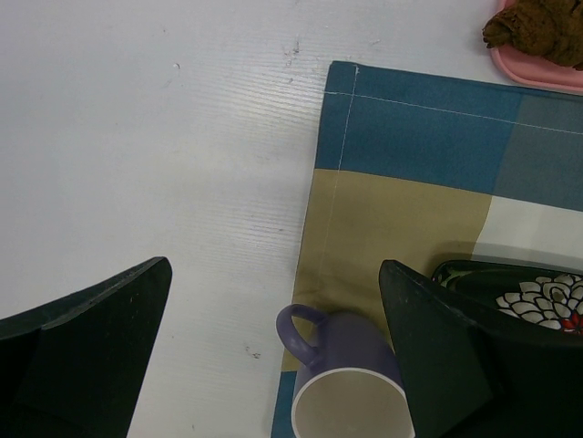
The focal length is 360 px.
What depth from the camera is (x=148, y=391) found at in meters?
0.375

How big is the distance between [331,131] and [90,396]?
0.791ft

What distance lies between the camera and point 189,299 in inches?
13.38

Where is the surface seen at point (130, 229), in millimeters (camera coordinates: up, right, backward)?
(-4, -145, -327)

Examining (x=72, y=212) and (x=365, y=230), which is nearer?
(x=365, y=230)

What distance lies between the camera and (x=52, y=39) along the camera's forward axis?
0.289m

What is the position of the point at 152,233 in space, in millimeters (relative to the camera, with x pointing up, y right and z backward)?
(-8, -124, -325)

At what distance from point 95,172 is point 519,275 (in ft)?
1.209

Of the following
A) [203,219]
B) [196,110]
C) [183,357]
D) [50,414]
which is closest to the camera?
[50,414]

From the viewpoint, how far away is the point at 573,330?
0.977 ft

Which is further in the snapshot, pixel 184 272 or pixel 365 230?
pixel 184 272

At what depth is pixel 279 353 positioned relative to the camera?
1.131 ft

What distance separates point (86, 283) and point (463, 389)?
1.176ft

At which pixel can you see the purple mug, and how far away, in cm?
[342,342], 25.8 cm

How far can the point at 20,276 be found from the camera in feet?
1.160

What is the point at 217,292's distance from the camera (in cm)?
33.4

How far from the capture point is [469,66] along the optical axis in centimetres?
26.0

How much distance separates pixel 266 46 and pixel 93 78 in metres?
0.148
